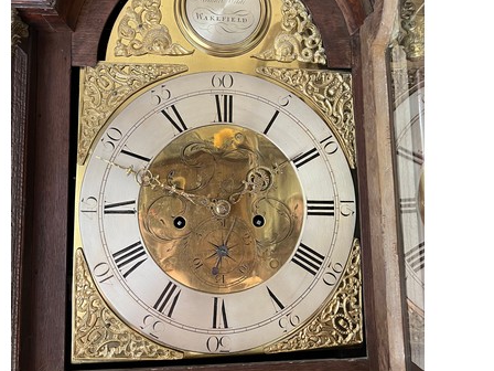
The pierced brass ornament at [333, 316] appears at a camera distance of 90.8 centimetres.
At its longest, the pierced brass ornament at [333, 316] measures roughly 13.5 centimetres.
